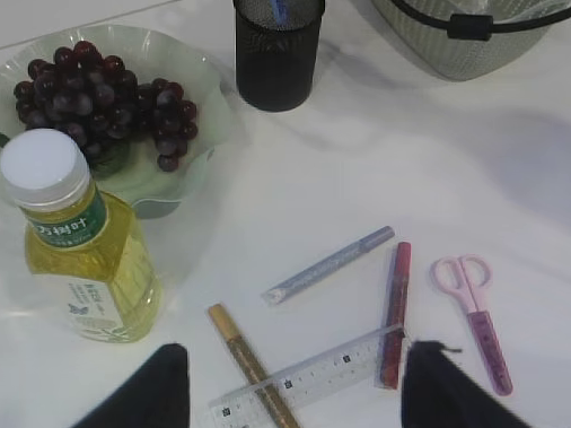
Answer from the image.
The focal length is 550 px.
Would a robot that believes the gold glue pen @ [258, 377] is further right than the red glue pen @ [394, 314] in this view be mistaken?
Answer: Yes.
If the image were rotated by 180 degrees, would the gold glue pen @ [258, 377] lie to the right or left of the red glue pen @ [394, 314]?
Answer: Right.
